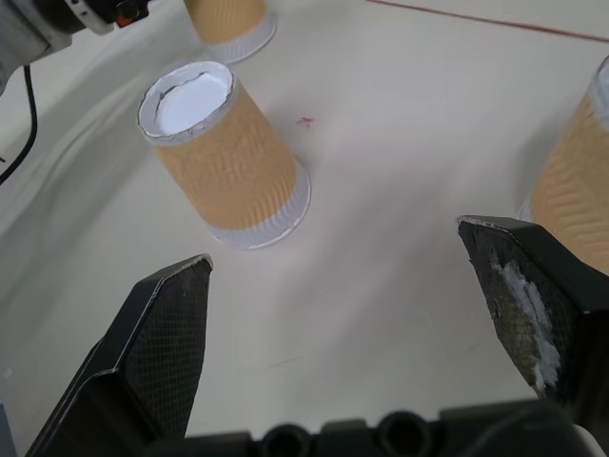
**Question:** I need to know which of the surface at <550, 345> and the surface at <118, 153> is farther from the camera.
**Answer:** the surface at <118, 153>

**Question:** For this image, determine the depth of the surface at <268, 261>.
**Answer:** 7.7 in

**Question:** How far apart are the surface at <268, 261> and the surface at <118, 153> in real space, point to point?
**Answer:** 6.8 in

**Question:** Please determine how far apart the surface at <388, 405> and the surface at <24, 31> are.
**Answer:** 13.4 in

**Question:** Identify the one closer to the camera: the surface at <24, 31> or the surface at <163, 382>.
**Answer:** the surface at <163, 382>

